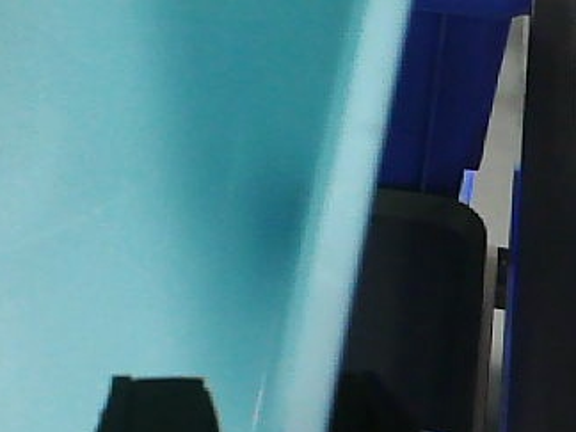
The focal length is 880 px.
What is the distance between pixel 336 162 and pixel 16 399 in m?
0.106

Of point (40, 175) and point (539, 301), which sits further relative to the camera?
point (539, 301)

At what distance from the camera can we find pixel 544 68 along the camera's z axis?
0.631 m

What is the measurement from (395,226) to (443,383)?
0.394 ft

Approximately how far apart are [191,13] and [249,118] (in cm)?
2.8

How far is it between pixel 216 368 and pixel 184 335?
0.010 m

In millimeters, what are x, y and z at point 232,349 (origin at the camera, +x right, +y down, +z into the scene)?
(-12, 27, 182)

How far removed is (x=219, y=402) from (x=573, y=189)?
1.371 ft

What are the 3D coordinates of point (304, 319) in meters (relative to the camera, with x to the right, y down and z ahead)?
(0.002, 0.012, 0.100)

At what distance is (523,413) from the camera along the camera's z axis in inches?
17.18

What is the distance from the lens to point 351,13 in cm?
18.3

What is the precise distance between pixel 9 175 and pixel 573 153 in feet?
1.480

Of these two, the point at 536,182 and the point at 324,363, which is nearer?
the point at 324,363

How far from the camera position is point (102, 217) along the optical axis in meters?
0.194

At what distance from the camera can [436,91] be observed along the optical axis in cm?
55.3

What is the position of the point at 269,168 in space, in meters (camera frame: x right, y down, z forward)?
(-0.004, -0.010, 0.191)

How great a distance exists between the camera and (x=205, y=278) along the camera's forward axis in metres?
0.188

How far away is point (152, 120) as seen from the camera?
19.8 cm

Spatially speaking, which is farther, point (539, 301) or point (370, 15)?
point (539, 301)

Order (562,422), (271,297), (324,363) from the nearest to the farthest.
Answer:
(324,363) → (271,297) → (562,422)

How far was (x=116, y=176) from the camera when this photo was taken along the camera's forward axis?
19.7 centimetres

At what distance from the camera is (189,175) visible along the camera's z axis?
0.640ft

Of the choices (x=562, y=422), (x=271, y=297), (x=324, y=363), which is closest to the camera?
(x=324, y=363)
